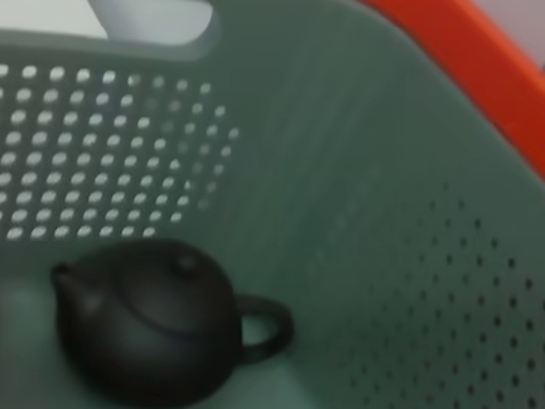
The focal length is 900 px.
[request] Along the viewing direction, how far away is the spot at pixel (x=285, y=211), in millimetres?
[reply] Close to 408 mm.
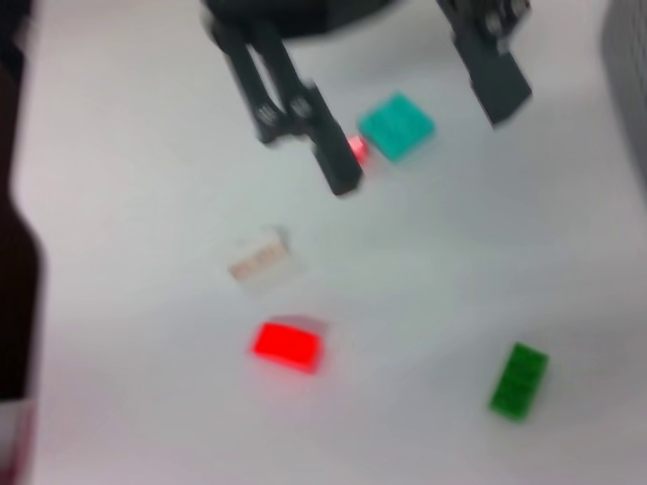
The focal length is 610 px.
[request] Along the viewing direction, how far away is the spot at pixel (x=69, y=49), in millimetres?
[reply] Close to 402 mm.
